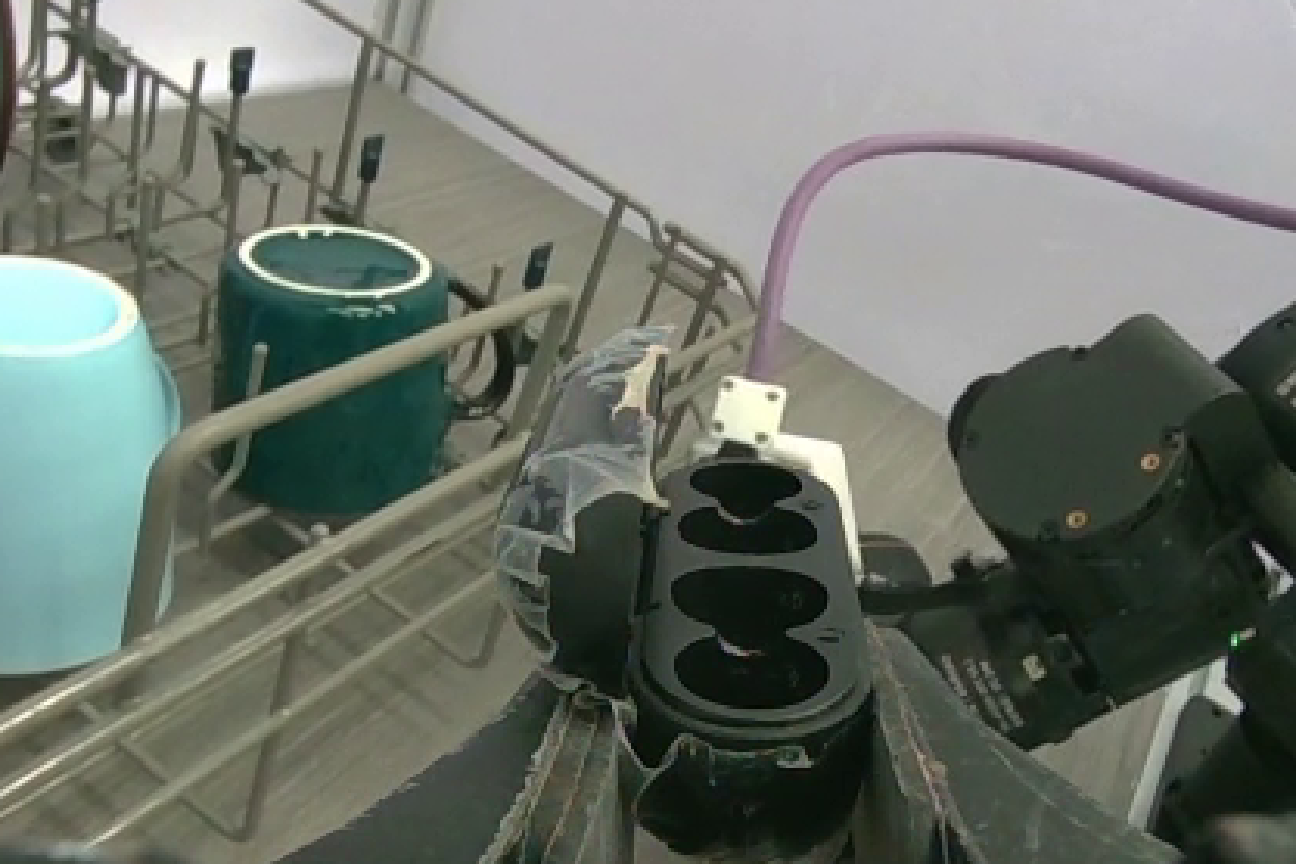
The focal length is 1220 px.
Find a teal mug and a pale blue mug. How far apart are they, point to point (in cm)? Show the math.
Teal mug: pixel (309, 293), depth ≈ 42.0 cm
Pale blue mug: pixel (26, 402), depth ≈ 31.8 cm
Gap across the image ≈ 5.9 cm
Depth gap = 42.0 - 31.8 = 10.2 cm
Distance = √(gap across the image² + depth gap²) = √(5.9² + 10.2²) = 11.8 cm
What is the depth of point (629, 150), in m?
0.898
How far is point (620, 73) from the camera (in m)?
0.881
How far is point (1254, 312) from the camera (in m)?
0.745
